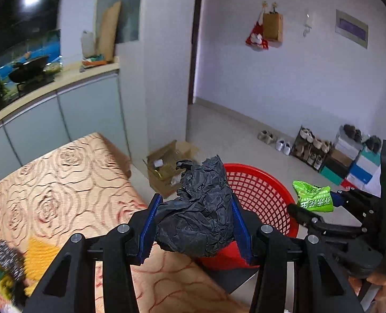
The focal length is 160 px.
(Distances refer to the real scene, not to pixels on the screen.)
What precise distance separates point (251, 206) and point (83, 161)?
0.388 metres

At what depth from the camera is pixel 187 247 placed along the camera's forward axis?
0.088 meters

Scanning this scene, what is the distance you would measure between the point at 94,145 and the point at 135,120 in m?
0.616

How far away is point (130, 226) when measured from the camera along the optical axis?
0.256ft

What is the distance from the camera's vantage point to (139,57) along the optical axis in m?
0.636

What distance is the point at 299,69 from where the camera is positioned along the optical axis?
1.236 meters

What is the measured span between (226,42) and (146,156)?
1.669 m

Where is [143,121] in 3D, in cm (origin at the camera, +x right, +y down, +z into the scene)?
(-27.1, -19.2, 86.0)

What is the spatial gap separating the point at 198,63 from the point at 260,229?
7.791 ft

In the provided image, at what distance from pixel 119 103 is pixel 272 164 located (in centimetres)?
135.0

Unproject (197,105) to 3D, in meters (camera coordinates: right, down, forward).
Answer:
(0.067, -0.736, 2.290)

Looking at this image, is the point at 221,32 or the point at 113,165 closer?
the point at 113,165

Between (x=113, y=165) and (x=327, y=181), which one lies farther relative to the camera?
(x=327, y=181)

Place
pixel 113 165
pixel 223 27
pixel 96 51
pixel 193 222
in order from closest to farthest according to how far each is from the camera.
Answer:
1. pixel 193 222
2. pixel 113 165
3. pixel 96 51
4. pixel 223 27

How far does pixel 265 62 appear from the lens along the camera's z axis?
144.7 centimetres

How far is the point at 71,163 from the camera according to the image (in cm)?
28.2

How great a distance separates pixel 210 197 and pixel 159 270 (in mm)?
135

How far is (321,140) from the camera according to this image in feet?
4.255

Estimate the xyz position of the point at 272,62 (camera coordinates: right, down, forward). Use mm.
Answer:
(851, -1013, 1394)

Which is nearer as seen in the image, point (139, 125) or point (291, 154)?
point (139, 125)

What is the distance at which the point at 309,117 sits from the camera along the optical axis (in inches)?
54.29

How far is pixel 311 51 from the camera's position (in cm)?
103.9

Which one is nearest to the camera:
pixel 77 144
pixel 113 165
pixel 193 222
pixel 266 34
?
pixel 193 222
